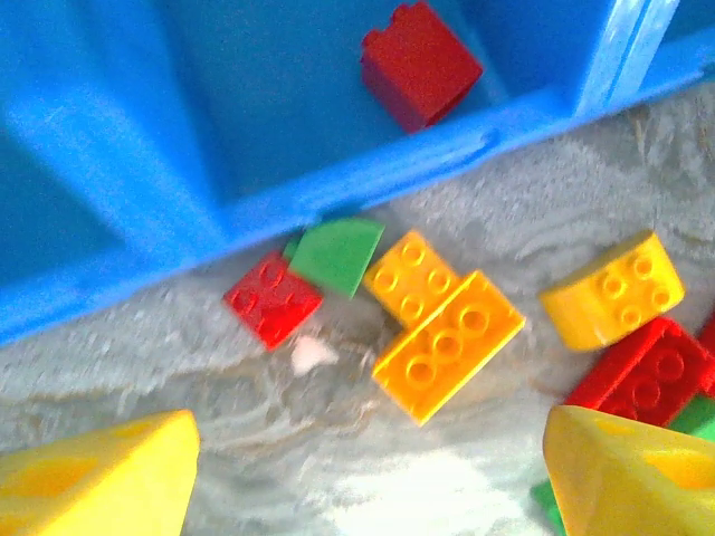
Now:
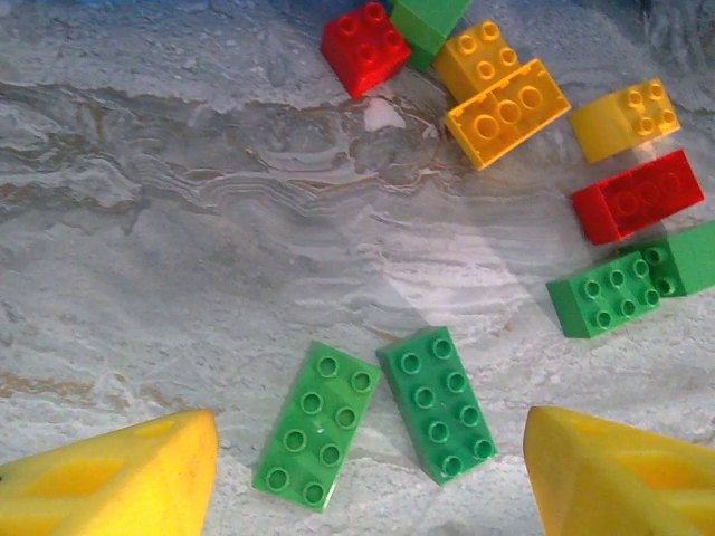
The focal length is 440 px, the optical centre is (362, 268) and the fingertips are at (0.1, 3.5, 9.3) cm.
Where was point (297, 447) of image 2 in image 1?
out of view
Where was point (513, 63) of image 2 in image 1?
[446, 286]
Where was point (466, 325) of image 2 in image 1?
out of view
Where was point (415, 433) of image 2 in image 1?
out of view
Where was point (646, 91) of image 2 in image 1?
[629, 269]
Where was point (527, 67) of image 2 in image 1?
[466, 286]
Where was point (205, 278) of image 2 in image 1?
out of view
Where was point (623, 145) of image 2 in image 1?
[605, 337]
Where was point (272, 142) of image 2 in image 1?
[201, 412]
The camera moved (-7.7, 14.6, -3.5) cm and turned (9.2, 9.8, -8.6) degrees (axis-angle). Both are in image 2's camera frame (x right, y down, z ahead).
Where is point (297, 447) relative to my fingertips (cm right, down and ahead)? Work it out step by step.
Same point in image 1: out of view, so can't triangulate
Estimated depth ≈ 17.9 cm
Right of the camera = (x - centre x) * depth / focal length = (297 - 362) * 17.9 / 440 = -2.6 cm
Down from the camera = (y - centre y) * depth / focal length = (447 - 268) * 17.9 / 440 = 7.3 cm
From the fingertips = (right, down, depth) - fingertips = (-2.6, 7.3, 17.9) - (0.1, 3.5, 9.3) = (-2.7, 3.8, 8.6) cm
Would the fingertips close on that exact spot? no
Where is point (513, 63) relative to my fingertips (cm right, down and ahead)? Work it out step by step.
Same point in image 1: (446, 286)
Lens distortion: small
With the camera's turn undone = (446, 286) rotated by (-9.2, -9.8, 8.6) degrees = (362, 364)
Shift in y = 364 - 63 = 301 px
Pixels from centre = 364 - 268 = 96 px
Depth = (focal length * move down - pixels from centre * move ahead) / shift = (440 * 14.6 - 96 * (-3.5)) / 301 = (6424 - (-336)) / 301 = 6760 / 301 = 22.5 cm
Right of the camera = (x - centre x) * depth / focal length = (513 - 362) * 22.5 / 440 = 7.7 cm
Down from the camera = (y - centre y) * depth / focal length = (63 - 268) * 22.5 / 440 = -10.5 cm
From the fingertips = (right, down, depth) - fingertips = (7.7, -10.5, 22.5) - (0.1, 3.5, 9.3) = (7.6, -14.0, 13.2) cm
Would the fingertips close on that exact spot? no
